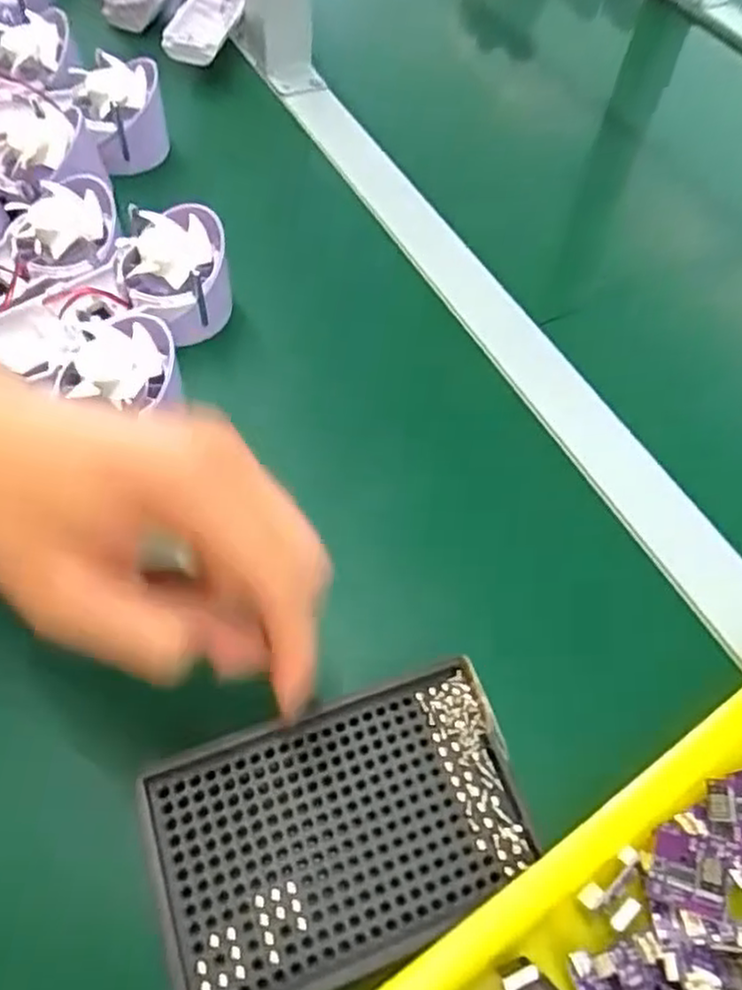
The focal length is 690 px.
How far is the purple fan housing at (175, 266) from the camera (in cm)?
39.1
